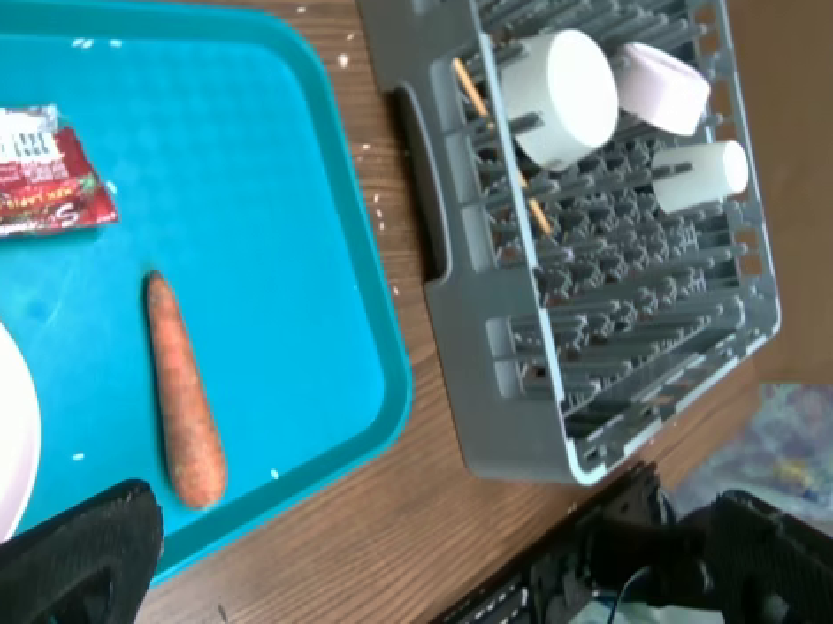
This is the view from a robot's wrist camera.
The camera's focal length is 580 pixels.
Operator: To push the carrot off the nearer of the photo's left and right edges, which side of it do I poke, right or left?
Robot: right
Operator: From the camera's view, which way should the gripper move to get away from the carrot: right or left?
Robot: right
